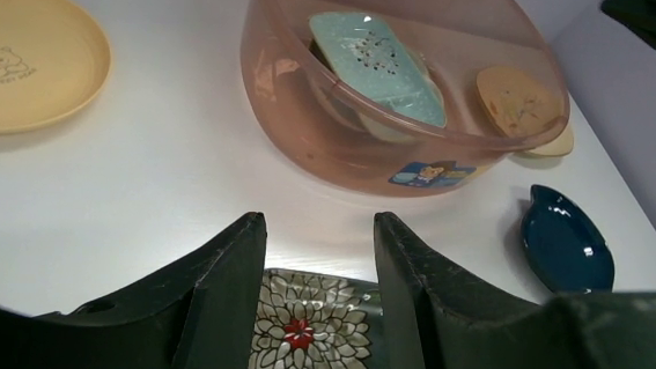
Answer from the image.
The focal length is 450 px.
Horizontally speaking, is the bin near (309, 116) right of the tool tip? Yes or no?
No
How much does the wrist need to advance for the fingertips to be even with the floral plate near (309, 341) in cm?
5.4 cm
Along the approach axis, how far is the bin near (309, 116) ahead of the jaws in cm?
24.7 cm
Relative to the gripper, how far over to the left or right is the floral plate near (309, 341) in cm?
Left: 1.7 cm
